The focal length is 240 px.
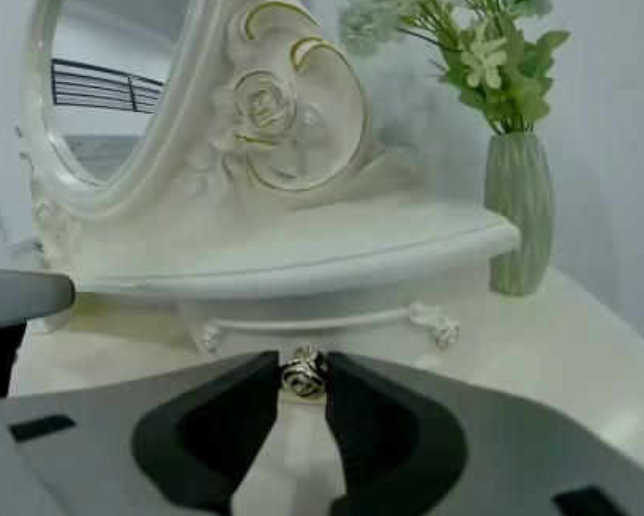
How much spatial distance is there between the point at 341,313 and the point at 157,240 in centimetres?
26.3

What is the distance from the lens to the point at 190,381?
0.244ft

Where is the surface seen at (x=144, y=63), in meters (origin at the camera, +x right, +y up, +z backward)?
(-2.972, 3.231, -2.588)

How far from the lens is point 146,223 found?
252 millimetres

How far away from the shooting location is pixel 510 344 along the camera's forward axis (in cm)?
13.2

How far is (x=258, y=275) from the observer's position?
0.294ft

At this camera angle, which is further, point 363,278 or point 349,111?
point 349,111

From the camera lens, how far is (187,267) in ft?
0.371

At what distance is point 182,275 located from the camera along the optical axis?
0.105 meters

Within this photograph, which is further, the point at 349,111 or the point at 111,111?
the point at 111,111

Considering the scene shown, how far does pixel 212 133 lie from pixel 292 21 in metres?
0.130

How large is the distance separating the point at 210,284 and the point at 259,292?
0.028m

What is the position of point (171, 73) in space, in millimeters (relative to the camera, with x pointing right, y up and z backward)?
(-147, 180, -166)

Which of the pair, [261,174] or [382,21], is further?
[261,174]

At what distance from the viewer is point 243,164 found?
0.679 feet

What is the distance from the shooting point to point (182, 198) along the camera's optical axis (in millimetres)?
232

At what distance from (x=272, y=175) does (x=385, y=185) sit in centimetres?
10.2

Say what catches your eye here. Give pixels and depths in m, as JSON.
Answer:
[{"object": "small drawer", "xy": [336, 329], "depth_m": 0.109}, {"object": "dark round metal knob", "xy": [300, 373], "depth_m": 0.106}]
